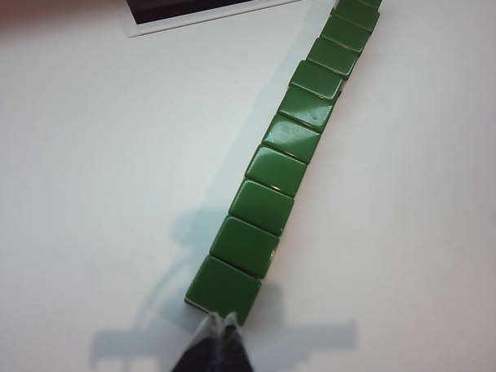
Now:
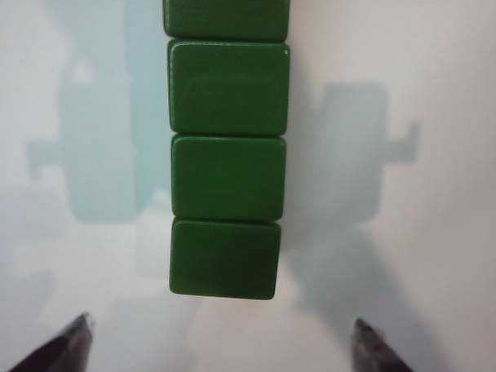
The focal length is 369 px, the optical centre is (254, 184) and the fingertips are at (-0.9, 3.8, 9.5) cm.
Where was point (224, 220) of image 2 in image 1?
[233, 266]
